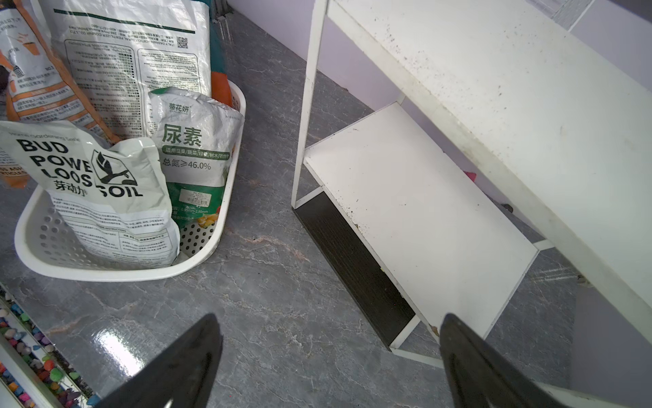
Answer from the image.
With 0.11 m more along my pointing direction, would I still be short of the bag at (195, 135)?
yes
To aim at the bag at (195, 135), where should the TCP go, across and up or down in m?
0.176 to the left, then 0.023 up
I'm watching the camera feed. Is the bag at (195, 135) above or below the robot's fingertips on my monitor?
above
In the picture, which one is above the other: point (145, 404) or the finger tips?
the finger tips
